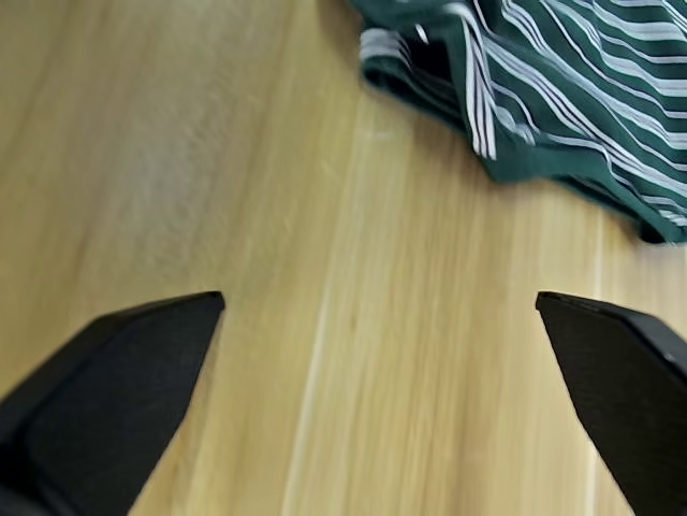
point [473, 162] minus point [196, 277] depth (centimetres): 6
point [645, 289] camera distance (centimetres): 24
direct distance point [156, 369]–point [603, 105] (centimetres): 27
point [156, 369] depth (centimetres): 7
